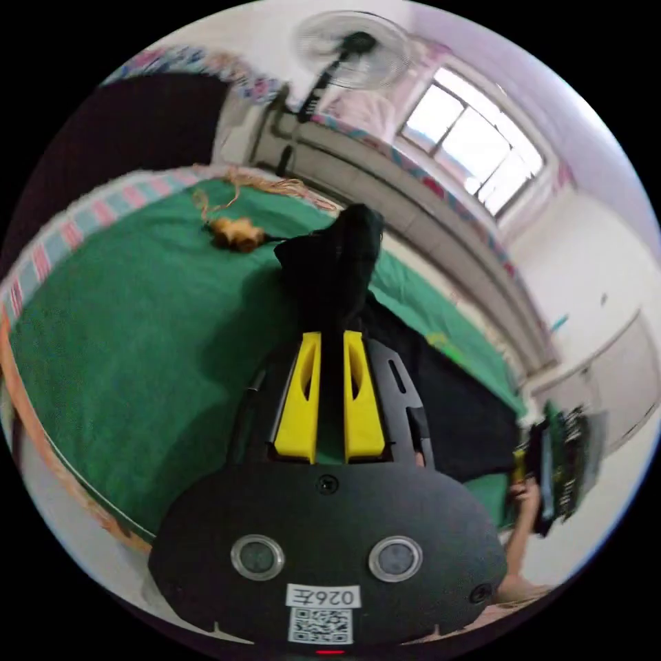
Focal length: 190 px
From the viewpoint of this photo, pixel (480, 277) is 115.2 centimetres away.
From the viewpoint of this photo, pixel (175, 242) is 25.7 centimetres away.
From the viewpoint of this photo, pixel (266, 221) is 41.1 centimetres away.
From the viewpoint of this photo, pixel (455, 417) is 34.5 centimetres away.
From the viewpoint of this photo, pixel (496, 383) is 54.9 centimetres away.
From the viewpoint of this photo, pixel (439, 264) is 119.9 centimetres away.
